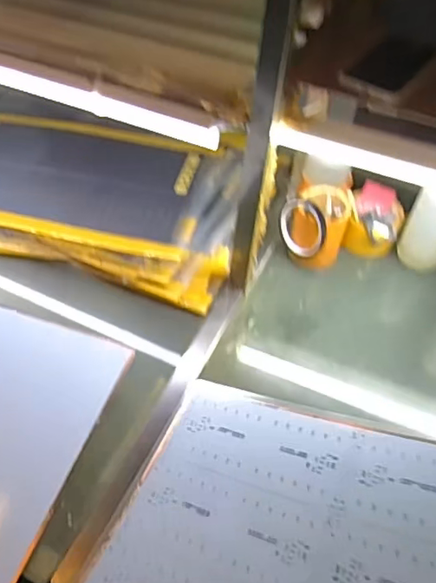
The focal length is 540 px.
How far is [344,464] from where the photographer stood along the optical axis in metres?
0.609

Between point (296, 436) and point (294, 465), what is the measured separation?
0.036m

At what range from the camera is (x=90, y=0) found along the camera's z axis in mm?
869

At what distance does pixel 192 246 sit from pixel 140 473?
1.261 feet

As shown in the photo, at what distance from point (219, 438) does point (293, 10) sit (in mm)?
468

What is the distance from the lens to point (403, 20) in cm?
141.2

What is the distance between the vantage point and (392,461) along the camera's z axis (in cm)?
59.8

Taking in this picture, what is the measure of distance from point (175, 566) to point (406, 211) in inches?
24.87

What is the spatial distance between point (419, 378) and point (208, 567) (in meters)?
0.556

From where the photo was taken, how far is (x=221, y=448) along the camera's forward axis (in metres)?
0.647

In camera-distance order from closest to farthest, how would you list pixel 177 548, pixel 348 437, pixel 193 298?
pixel 177 548 → pixel 348 437 → pixel 193 298

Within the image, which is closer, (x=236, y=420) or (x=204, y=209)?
(x=236, y=420)

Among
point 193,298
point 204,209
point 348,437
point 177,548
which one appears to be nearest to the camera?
point 177,548

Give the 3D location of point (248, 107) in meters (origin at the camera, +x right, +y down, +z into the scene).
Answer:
(0.032, -0.208, 0.626)

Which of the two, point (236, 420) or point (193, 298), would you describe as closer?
point (236, 420)

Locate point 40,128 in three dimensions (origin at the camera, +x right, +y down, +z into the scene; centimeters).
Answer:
(-35.5, -32.4, 105.8)

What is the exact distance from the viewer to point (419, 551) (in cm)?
53.2

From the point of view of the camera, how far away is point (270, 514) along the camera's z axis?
0.584 metres

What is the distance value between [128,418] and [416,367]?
0.517m

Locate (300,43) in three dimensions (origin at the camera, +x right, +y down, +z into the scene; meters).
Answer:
(0.105, -0.322, 0.733)

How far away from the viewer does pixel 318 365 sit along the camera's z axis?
0.804 m

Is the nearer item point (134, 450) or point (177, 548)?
point (177, 548)

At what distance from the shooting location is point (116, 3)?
0.859m
